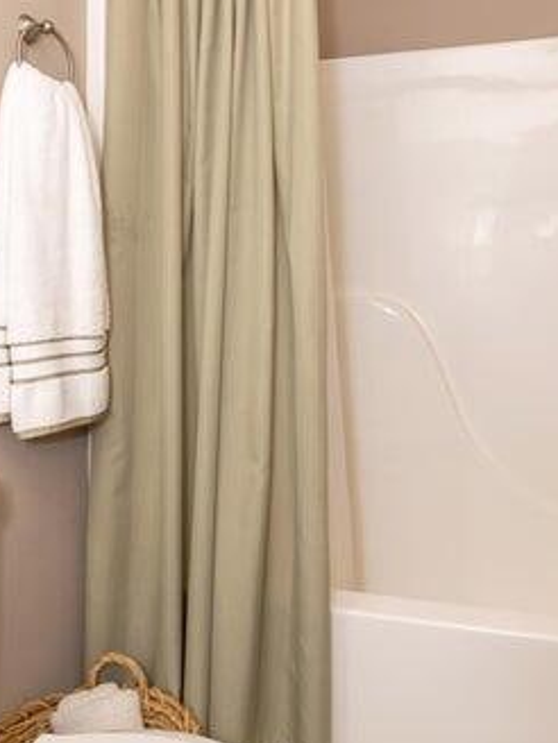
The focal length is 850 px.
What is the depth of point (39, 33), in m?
1.669
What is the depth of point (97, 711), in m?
1.536
